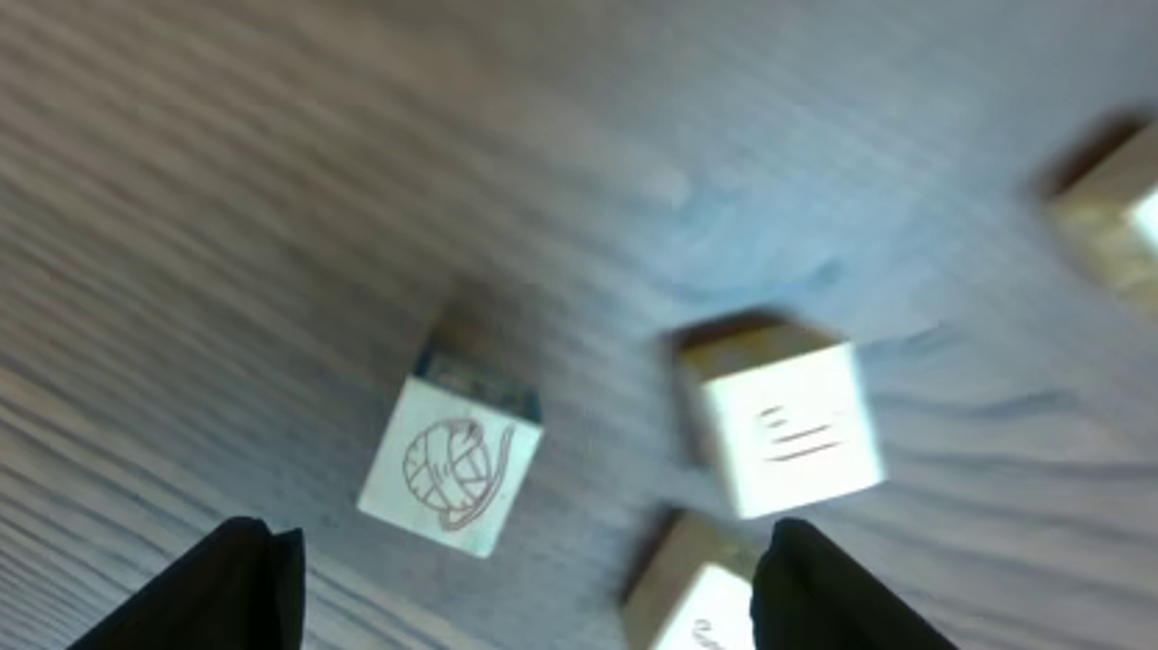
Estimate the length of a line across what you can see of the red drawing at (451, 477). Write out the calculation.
Actual span ~ 2.2 cm
Edge pixels: (441, 521), (466, 419)
Span in the image = sqrt((466 - 441)**2 + (521 - 419)**2) = 105 px
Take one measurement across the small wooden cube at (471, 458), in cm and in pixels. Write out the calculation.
Actual span ~ 2.9 cm
Edge pixels: (387, 425), (521, 479)
Span in the image = sqrt((521 - 387)**2 + (479 - 425)**2) = 144 px
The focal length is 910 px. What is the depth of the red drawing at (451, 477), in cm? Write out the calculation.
Depth = focal length * actual span / span in the image = 910 * 2.2 / 105 = 19.1 cm
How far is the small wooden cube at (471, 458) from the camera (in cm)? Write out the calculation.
Depth = focal length * actual span / span in the image = 910 * 2.9 / 144 = 18.3 cm
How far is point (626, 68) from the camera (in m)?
0.20
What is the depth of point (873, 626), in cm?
7.0
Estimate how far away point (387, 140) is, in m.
0.21
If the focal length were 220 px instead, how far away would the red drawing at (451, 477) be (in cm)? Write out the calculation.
Depth = focal length * actual span / span in the image = 220 * 2.2 / 105 = 4.6 cm
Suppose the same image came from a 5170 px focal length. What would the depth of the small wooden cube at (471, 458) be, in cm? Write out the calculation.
Depth = focal length * actual span / span in the image = 5170 * 2.9 / 144 = 104.1 cm
